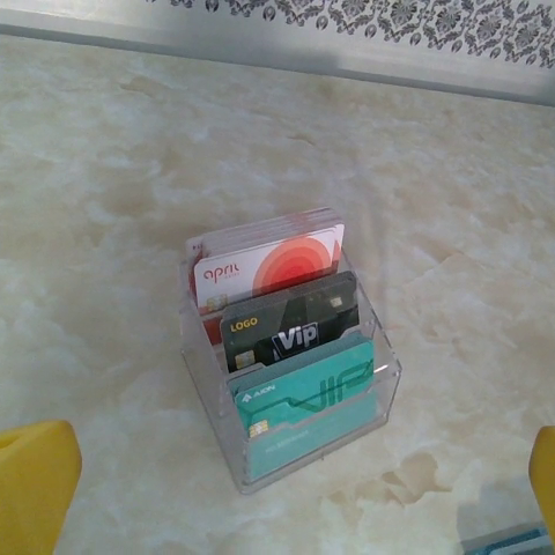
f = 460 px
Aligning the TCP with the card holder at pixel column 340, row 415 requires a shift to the right.
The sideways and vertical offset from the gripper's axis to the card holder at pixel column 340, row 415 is 21 mm to the right and 112 mm down.
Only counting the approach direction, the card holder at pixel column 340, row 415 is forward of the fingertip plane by 132 mm.
